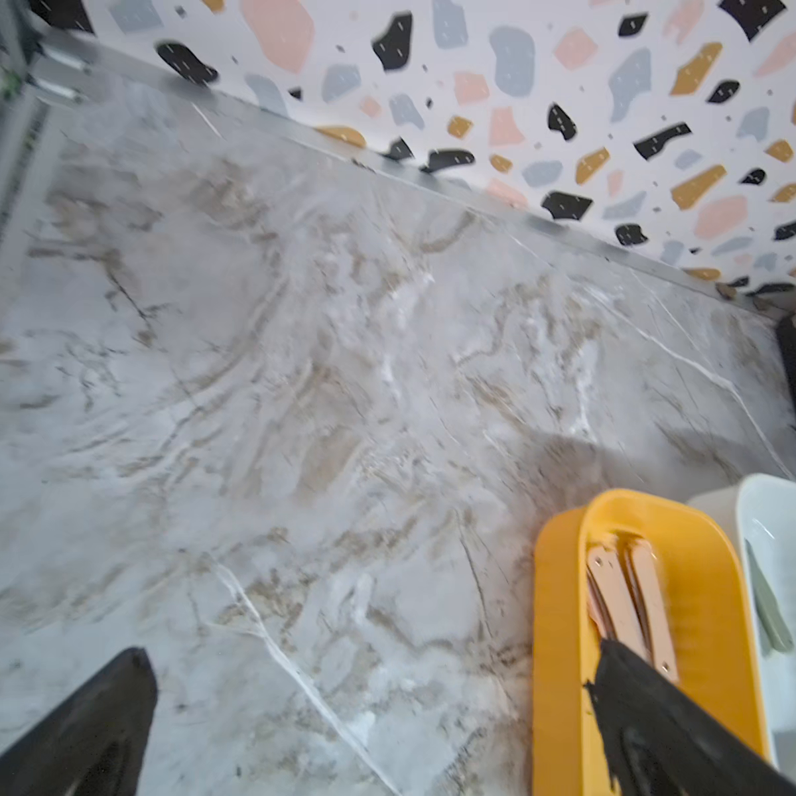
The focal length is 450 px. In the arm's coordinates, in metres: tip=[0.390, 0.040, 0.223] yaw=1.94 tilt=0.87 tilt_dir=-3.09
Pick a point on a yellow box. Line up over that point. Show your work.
Yellow box: pixel (710, 611)
Going straight down, the gripper lands at: (257, 614)
Offset right in the picture ≈ 0.337 m
Offset up in the picture ≈ -0.002 m
Picture right, in the arm's axes = (cos(yaw), sin(yaw)) = (cos(1.94), sin(1.94)) = (-0.361, 0.933)
Picture up, in the arm's axes = (-sin(yaw), cos(yaw)) = (-0.933, -0.361)
Move = offset right × picture right + offset up × picture up = 0.337 × (-0.361, 0.933) + (-0.002) × (-0.933, -0.361) = (-0.120, 0.315) m
New position = tip + move = (0.390, 0.040) + (-0.120, 0.315) = (0.270, 0.355) m
Distance to move = √((-0.120)² + 0.315²) = 0.337 m
Already lined up (within 0.02 m)? 0.337 ≥ 0.02, so no
